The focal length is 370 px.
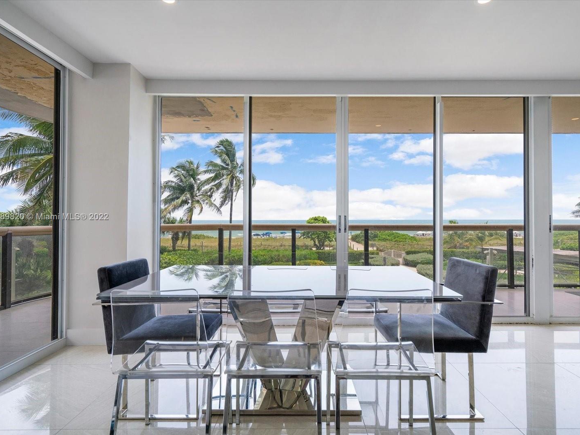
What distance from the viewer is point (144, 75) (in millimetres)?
3905

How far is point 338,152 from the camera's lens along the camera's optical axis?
13.6ft

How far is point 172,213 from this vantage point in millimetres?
4198

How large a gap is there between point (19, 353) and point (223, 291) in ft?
6.81

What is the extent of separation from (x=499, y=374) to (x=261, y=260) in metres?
2.48

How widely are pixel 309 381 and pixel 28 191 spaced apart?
264cm

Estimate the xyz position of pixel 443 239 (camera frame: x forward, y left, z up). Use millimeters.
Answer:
(4074, -1710, -249)

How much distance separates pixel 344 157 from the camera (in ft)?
13.5

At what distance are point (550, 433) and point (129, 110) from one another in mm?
3989

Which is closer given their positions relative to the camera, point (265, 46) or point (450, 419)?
point (450, 419)

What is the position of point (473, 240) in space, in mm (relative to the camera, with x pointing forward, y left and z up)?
(4088, -2053, -256)

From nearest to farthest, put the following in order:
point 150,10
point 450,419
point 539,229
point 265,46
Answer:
point 450,419 → point 150,10 → point 265,46 → point 539,229

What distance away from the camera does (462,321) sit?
2.22 m

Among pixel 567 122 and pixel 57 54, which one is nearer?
pixel 57 54

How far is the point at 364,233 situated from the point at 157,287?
101 inches

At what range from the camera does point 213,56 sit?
3430 millimetres

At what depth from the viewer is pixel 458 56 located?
3315 millimetres

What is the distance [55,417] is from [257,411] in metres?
1.18

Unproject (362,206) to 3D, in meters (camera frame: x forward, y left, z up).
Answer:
(4.13, -0.81, 0.12)

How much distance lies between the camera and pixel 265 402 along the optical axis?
7.59 ft

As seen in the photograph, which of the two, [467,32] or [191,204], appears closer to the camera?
[467,32]

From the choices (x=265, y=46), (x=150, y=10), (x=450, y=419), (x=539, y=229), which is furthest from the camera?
(x=539, y=229)

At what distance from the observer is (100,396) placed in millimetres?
2499
